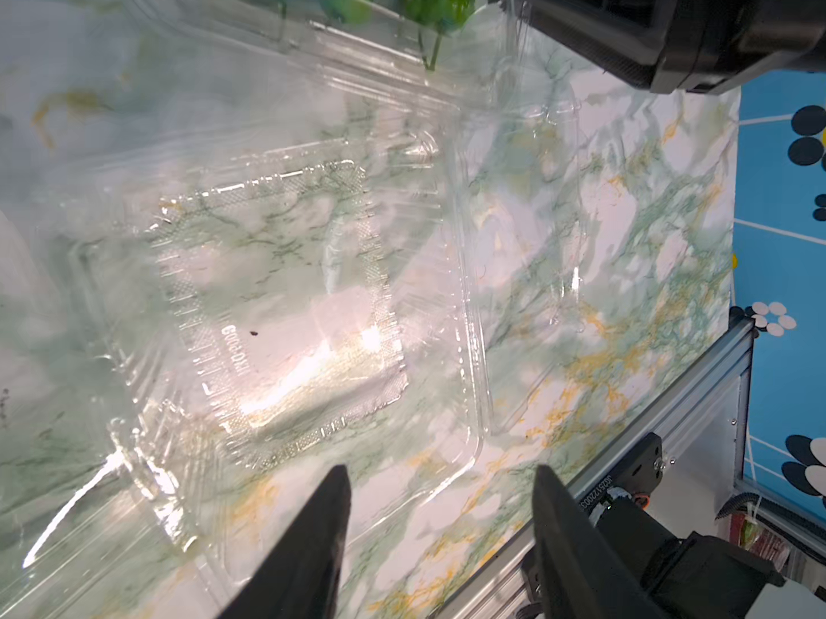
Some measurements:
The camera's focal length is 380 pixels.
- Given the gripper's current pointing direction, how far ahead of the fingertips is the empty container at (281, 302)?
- Still 0.100 m.
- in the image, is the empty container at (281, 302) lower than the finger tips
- No.
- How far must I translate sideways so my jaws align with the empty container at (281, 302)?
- My estimate is 0.073 m to the left.
